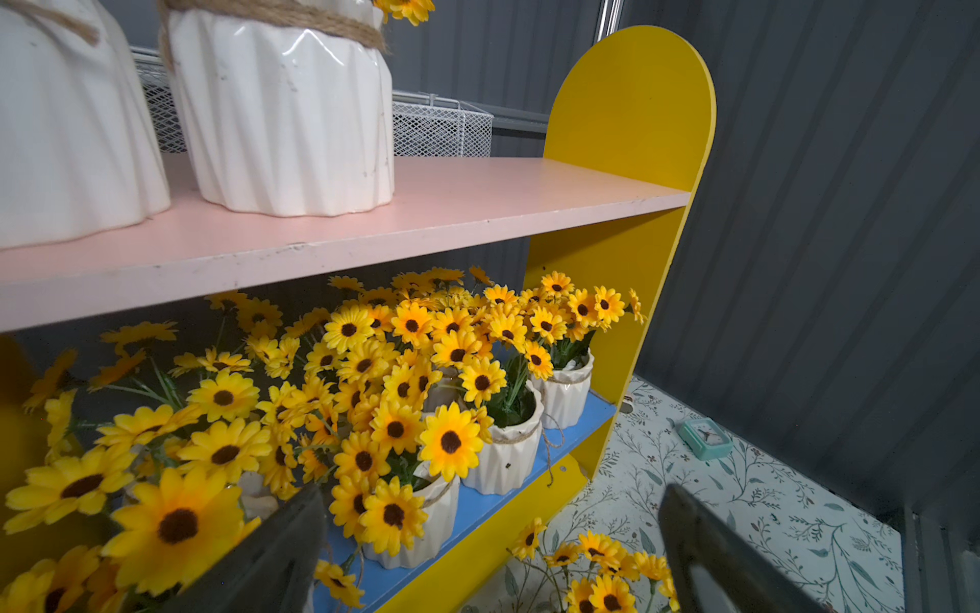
State the distance between the gripper fingertips and the pot near (x=439, y=513).
A. 3.6 in B. 7.7 in
B
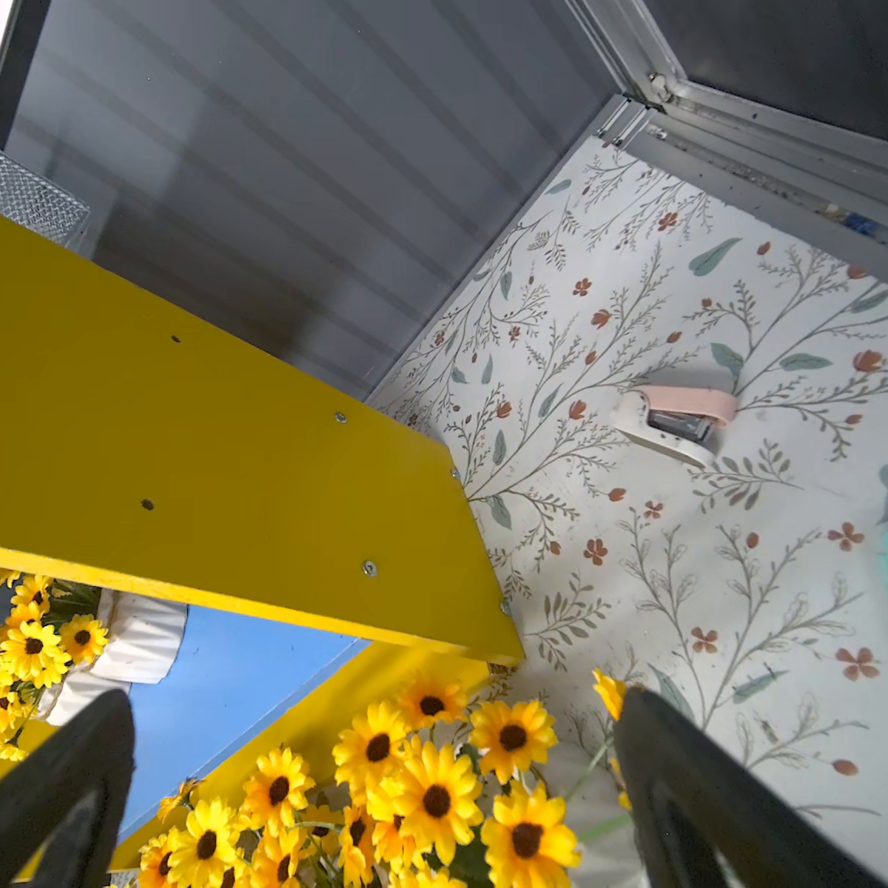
State the distance between the gripper fingertips and the stapler near (x=677, y=421).
A. 11.1 in B. 16.7 in
A
